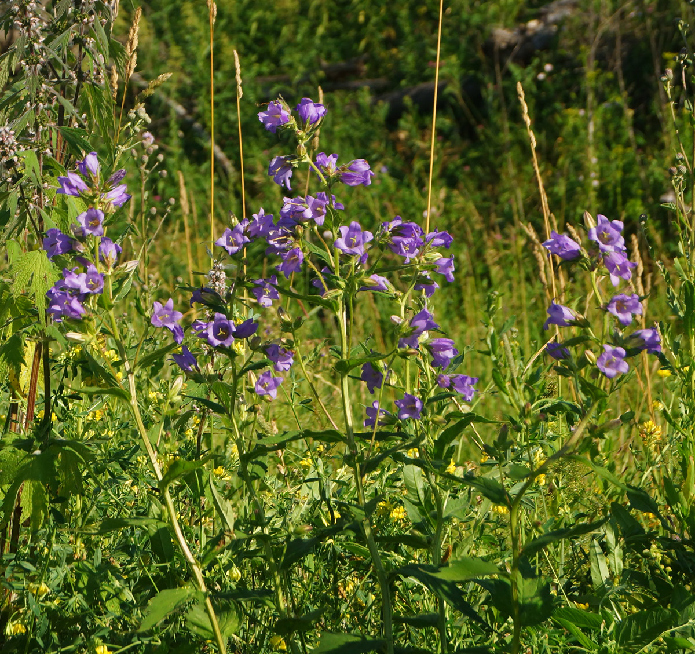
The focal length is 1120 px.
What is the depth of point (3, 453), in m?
1.268
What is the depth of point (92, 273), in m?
1.132
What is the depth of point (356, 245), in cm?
118.3
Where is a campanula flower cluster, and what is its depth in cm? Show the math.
Location: (326, 278)
Opposite edges: (232, 220), (474, 382)
Size in pixels = sqrt((474 - 232)**2 + (382 - 220)**2) = 291 px
True size ~ 32.0 cm
Depth = focal length * true size / size in pixels = 1120 * 32.0 / 291 = 123.2 cm
